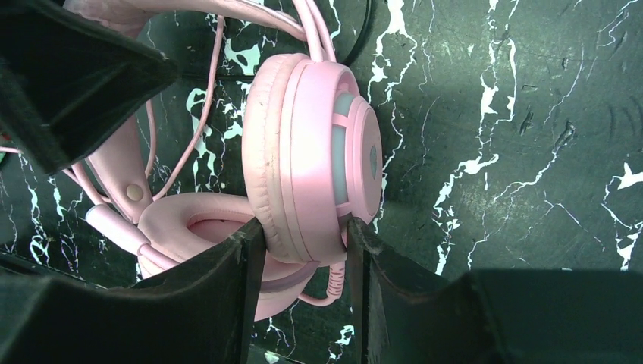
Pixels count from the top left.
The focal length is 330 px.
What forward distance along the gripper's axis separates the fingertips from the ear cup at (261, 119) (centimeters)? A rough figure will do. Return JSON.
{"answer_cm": 2}
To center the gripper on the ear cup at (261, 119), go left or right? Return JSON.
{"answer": "left"}
